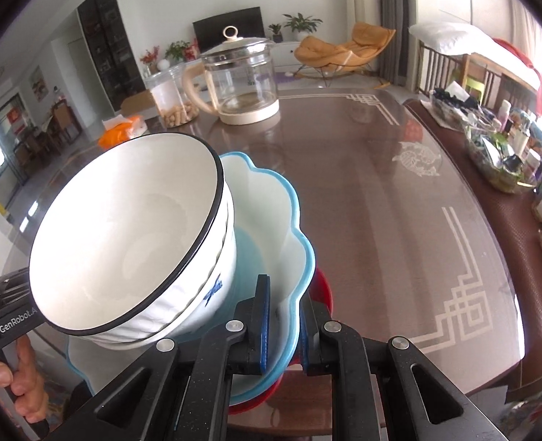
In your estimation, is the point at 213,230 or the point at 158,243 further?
the point at 158,243

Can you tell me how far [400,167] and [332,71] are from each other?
5.627 feet

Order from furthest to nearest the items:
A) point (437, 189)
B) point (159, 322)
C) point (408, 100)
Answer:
point (408, 100) > point (437, 189) > point (159, 322)

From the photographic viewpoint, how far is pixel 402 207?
0.261 meters

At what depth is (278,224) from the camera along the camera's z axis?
0.389 feet

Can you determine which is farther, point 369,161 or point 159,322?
point 369,161

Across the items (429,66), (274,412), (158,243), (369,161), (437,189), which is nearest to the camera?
(158,243)

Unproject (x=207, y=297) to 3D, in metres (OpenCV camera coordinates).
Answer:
(-0.027, 0.032, 0.088)

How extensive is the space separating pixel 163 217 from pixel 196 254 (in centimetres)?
7.0

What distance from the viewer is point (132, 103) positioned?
92.13 inches

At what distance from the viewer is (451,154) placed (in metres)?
0.416

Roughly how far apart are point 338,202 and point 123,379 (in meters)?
0.283

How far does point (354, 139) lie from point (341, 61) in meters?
1.550

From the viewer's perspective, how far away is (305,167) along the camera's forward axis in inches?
13.25

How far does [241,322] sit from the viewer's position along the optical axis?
3.01 inches

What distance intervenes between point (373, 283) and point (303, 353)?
17.0cm

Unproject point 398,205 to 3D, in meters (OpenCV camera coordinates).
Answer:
(0.170, -0.021, 0.265)

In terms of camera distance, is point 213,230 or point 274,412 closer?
point 213,230

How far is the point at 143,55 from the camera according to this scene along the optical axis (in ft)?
6.967

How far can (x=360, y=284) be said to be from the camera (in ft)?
0.689

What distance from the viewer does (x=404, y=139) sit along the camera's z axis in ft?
1.175

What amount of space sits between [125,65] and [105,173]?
11.967ft

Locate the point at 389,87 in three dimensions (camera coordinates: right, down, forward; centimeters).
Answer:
(120.6, -136.8, 176.9)
